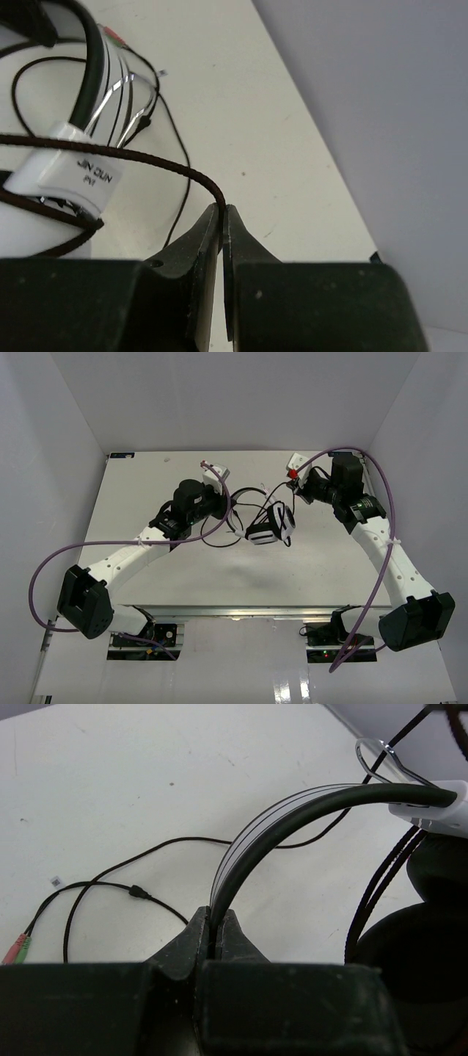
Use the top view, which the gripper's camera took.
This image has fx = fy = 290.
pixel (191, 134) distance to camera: 47.3 cm
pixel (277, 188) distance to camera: 52.7 cm
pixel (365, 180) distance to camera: 57.8 cm
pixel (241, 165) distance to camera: 50.2 cm
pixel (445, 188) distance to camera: 46.5 cm
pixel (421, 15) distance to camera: 40.1 cm
